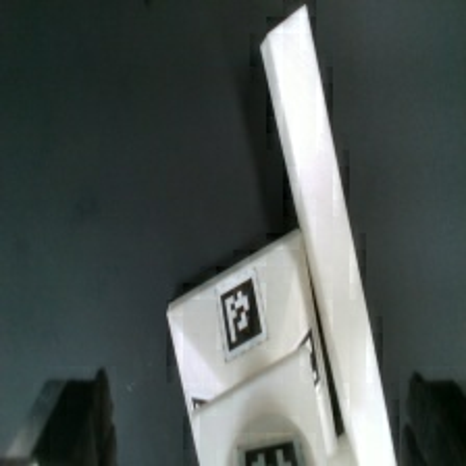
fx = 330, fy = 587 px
Operator: What gripper opening do I need for the square tag @ (240, 306) in cm? Just the number.
Robot: 2.5
Operator: Please report the distance between the lens and the square tag @ (240, 306). Measure in cm. Just the number.
Robot: 19.1
